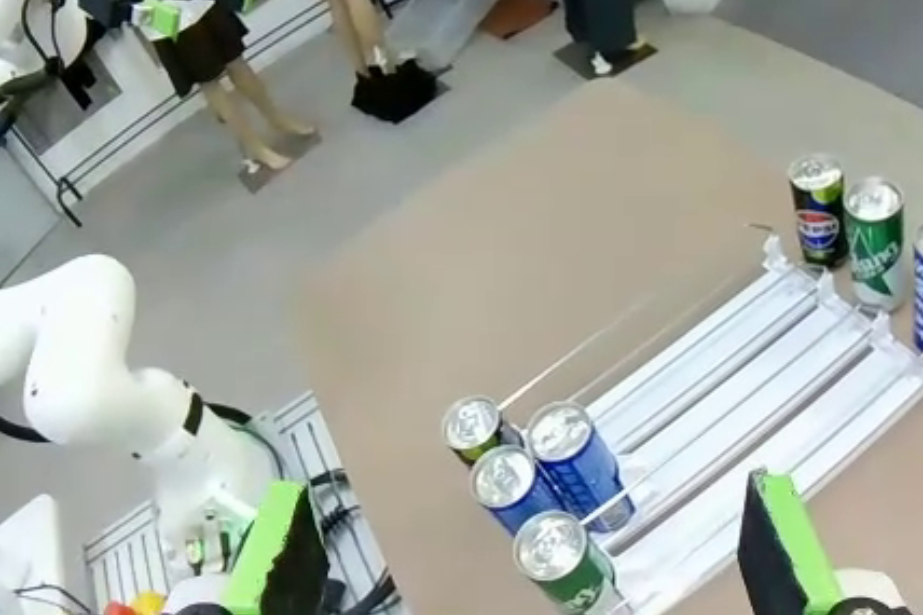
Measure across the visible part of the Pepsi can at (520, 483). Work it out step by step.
Actual span ~ 4.8 cm
Edge pixels: (486, 506), (540, 470)
Span in pixels = sqrt((540 - 486)**2 + (506 - 470)**2) = 65 px
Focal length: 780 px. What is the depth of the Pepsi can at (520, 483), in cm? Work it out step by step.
Depth = focal length * actual span / span in pixels = 780 * 4.8 / 65 = 57.6 cm
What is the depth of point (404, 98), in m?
3.072
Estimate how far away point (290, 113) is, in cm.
359.7
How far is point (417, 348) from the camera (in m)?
0.894
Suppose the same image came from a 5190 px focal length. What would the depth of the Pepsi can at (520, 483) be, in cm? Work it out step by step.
Depth = focal length * actual span / span in pixels = 5190 * 4.8 / 65 = 383.3 cm
